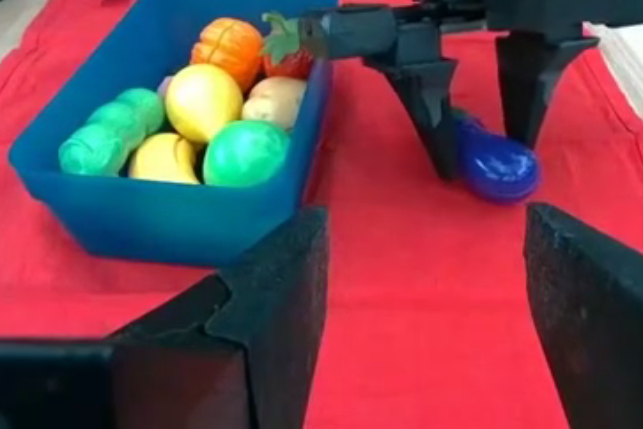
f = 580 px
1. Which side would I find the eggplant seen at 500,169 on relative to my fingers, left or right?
Right, that's it.
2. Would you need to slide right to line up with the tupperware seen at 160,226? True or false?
False.
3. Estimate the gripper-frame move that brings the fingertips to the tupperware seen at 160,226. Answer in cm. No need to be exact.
It's 10 centimeters left, 7 centimeters down and 13 centimeters forward.
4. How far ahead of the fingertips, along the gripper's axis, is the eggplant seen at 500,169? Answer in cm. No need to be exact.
Around 18 centimeters forward.
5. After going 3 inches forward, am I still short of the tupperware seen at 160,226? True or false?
True.
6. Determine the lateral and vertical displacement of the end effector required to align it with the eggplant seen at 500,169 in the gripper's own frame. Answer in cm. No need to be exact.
To center the eggplant seen at 500,169 on the tool axis, the gripper moves 6 centimeters right and 6 centimeters down.
